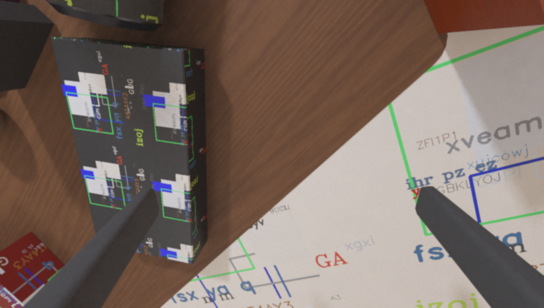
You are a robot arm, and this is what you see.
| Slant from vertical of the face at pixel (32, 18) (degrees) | 0 |
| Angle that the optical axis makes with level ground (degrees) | 65 |
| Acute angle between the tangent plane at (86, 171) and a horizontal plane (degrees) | 0 |
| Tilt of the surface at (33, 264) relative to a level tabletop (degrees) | 90 |
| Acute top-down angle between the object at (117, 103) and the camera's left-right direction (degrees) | 85 |
